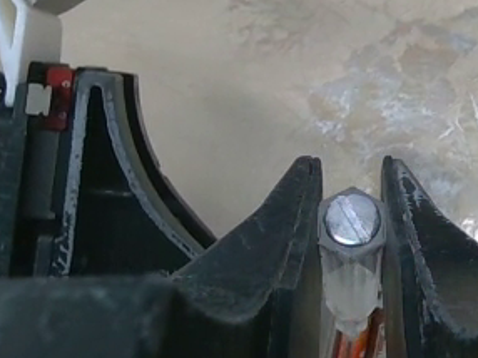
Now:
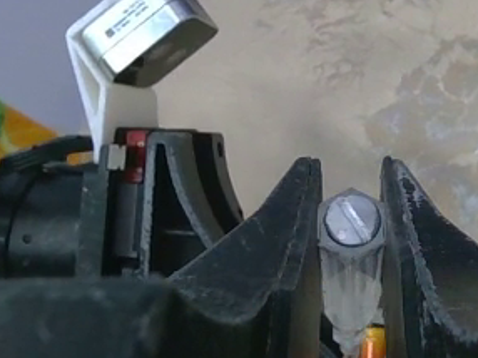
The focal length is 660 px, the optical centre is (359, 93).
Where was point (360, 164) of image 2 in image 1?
[305, 137]
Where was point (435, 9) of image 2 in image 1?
out of view
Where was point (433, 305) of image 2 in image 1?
on the gripper
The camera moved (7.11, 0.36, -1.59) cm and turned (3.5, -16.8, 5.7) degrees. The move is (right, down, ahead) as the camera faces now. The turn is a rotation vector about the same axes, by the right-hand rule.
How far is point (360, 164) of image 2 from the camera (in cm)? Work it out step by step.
Same point in image 1: (305, 137)
Lens distortion: small
With the camera's turn undone = (305, 137) rotated by (-3.5, 16.8, -5.7) degrees = (508, 175)
Shift in x = 508 - 360 = 148 px
Pixels from centre = 508 - 359 = 149 px
Depth = (focal length · move right - pixels from centre · move ahead) / shift = (660 · 7.11 - 149 · (-1.59)) / 148 = (4692.6 - (-236.91)) / 148 = 4929.51 / 148 = 33.3 cm
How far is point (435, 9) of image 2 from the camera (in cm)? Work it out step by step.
Same point in image 1: out of view, so can't triangulate
Depth ≈ 34.8 cm
